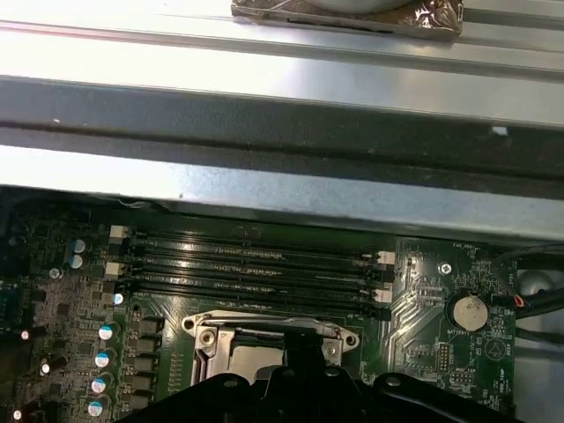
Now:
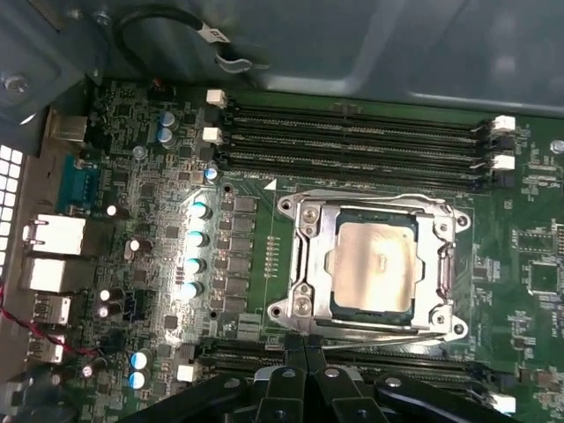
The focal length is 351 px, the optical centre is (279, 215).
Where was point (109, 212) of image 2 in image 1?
[23, 336]
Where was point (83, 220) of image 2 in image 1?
out of view
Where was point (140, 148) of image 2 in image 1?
[56, 270]
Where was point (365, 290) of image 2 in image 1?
hidden
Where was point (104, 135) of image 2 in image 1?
[24, 255]
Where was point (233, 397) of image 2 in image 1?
on the gripper
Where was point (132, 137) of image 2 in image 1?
[50, 257]
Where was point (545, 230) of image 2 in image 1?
[429, 348]
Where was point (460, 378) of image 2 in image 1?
out of view
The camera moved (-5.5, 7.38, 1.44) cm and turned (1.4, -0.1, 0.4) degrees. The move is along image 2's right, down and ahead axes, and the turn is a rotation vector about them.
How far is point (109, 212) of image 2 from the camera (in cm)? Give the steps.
In image 1: (23, 336)
Lens distortion: small
Without the rotation = (23, 336) rotated by (-1.4, 0.1, -0.4) degrees = (23, 347)
Shift in y = 347 - 212 = 135 px
Pixels from centre = 347 - 215 = 132 px
Depth = (focal length * move down - pixels from centre * move ahead) / shift = (351 * 7.38 - 132 * 1.44) / 135 = (2590.38 - 190.08) / 135 = 2400.3 / 135 = 17.8 cm
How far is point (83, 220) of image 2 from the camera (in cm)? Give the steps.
In image 1: out of view, so can't triangulate
Depth: about 15.6 cm
